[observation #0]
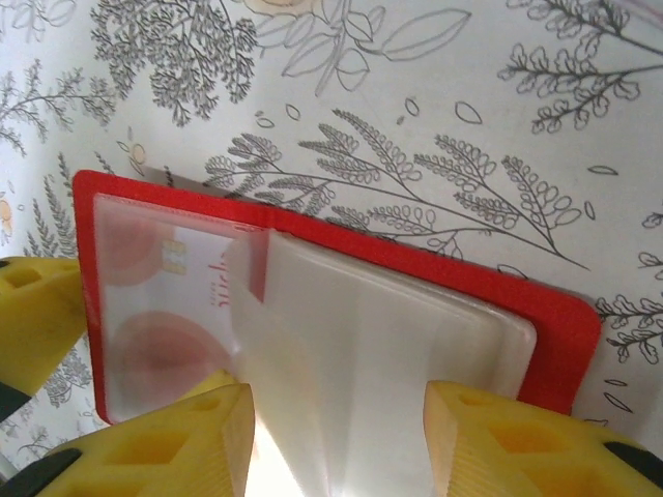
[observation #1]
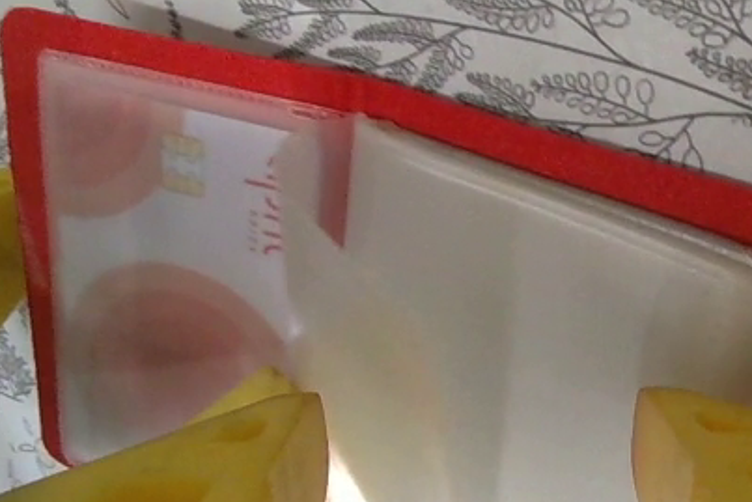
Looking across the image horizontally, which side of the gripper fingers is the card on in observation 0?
left

